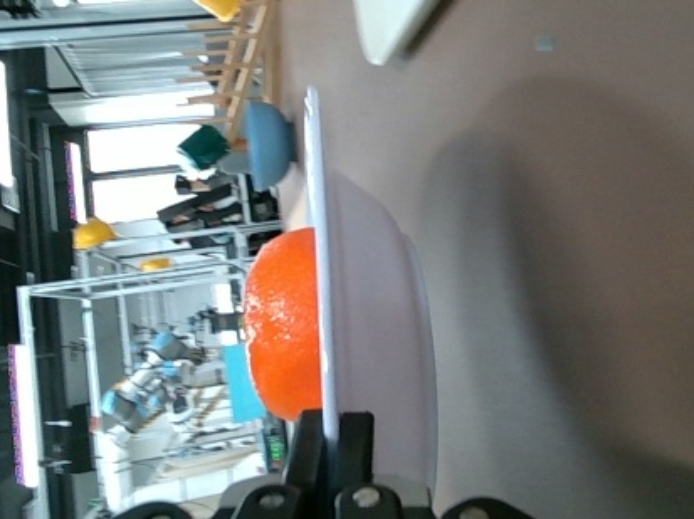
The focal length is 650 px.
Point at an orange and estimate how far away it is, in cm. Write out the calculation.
Pixel: (284, 325)
Edge pixels: (278, 235), (285, 419)
Size in pixels = √((285 - 278)² + (419 - 235)²) = 184 px
Real size ≈ 6.7 cm
Depth = focal length × real size / size in pixels = 650 × 6.7 / 184 = 23.7 cm
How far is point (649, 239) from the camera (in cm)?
17.3
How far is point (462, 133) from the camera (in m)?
0.293
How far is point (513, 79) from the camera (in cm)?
24.1
